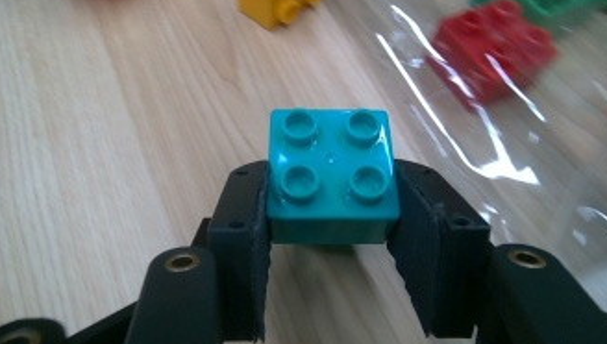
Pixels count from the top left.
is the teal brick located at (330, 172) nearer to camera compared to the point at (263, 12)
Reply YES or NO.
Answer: YES
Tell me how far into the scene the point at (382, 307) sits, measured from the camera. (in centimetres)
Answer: Approximately 11.7 cm.
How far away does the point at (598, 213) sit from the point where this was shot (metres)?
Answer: Somewhere near 0.135 m.
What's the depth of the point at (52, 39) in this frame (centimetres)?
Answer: Approximately 15.4 cm.
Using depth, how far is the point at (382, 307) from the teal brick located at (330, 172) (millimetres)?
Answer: Estimated: 50 mm.
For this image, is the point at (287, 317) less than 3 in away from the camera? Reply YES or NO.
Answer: NO
